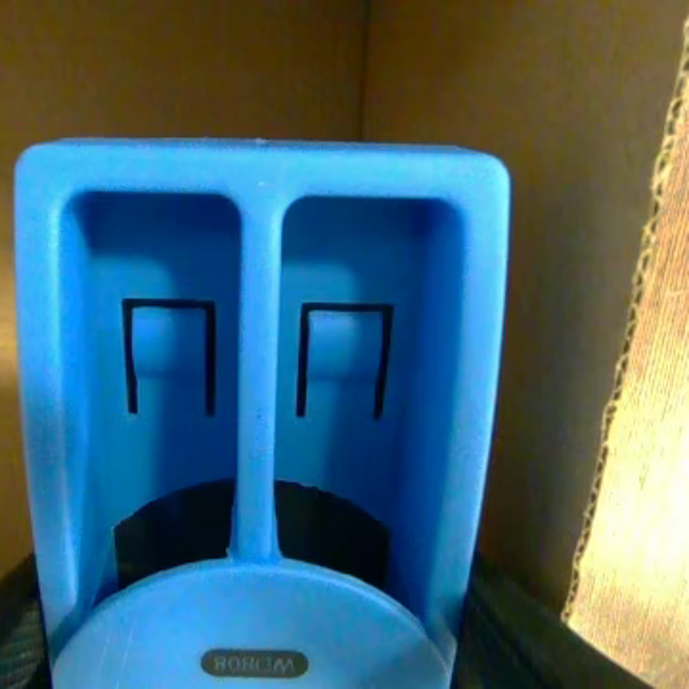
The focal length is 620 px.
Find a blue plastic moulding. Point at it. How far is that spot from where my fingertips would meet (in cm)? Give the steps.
Where the fingertips would meet: at (250, 566), depth ≈ 9.5 cm
Blue plastic moulding: at (263, 278), depth ≈ 6.0 cm
Forward = object depth − fingertip depth = 6.0 − 9.5 = -3.5 cm
Right of the fingertips ≈ 0.2 cm
Down from the fingertips ≈ -4.0 cm
Distance = √(forward² + right² + down²) = √((-3.5)² + 0.2² + (-4.0)²) = 5.3 cm
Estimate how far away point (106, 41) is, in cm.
13.9
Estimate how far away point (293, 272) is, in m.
0.070
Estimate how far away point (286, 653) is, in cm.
7.1
